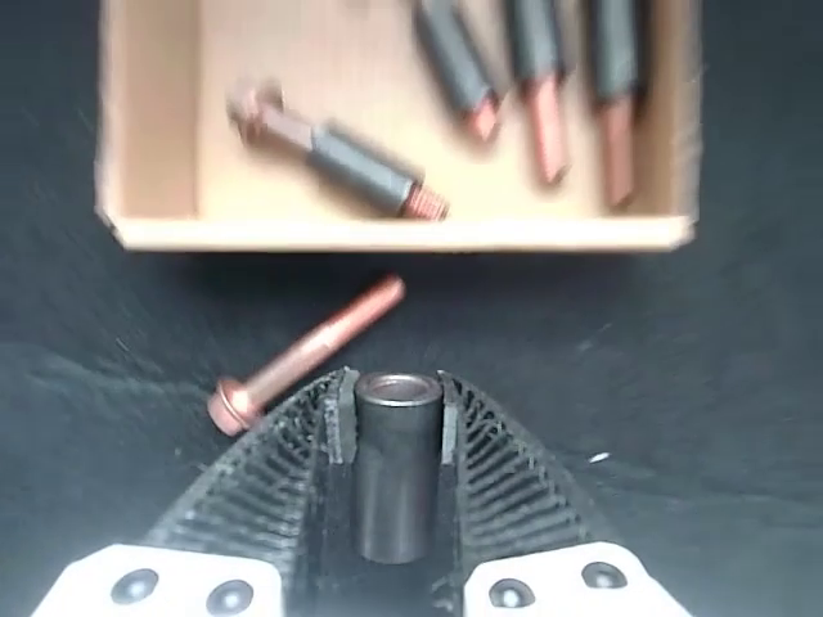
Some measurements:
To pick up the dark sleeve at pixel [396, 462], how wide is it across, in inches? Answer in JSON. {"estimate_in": 0.7}
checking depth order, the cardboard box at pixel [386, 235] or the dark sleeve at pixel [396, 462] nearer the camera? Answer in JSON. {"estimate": "dark sleeve"}
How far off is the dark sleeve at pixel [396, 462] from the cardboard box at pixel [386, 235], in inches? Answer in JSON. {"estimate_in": 2.7}
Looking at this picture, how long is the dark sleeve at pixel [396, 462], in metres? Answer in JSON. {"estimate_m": 0.042}
